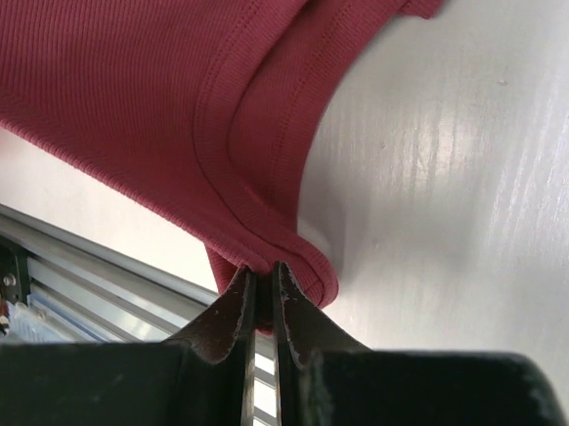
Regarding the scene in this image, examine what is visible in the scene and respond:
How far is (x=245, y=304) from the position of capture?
0.322 feet

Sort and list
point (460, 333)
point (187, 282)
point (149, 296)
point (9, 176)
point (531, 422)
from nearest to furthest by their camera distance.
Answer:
point (531, 422) < point (460, 333) < point (187, 282) < point (149, 296) < point (9, 176)

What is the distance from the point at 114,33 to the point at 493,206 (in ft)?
0.530

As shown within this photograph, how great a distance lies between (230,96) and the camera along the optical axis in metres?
0.177

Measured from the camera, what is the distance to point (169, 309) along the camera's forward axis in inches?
10.92

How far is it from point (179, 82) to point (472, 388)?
0.543ft

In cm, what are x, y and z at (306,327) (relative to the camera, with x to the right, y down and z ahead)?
(0.5, 2.5, 8.4)

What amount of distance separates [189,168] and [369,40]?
0.313 ft

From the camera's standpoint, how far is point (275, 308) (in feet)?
0.319

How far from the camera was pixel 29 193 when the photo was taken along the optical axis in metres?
0.362

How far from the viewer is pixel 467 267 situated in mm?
160

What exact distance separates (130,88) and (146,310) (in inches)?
7.52

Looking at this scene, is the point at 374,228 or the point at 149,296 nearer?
the point at 374,228

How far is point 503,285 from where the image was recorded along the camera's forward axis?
15.4 centimetres

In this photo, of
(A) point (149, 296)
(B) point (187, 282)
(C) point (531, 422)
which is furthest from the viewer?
(A) point (149, 296)

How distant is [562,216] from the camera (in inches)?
5.45

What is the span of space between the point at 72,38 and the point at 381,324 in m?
0.180

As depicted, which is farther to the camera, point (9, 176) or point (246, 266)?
point (9, 176)

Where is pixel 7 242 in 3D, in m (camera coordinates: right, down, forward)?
(-0.294, 0.032, 0.395)

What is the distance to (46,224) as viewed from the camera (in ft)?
1.183

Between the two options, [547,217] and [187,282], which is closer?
[547,217]

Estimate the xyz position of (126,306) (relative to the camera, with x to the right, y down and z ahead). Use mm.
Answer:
(-129, 76, 308)

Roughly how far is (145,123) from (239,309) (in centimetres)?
10.7
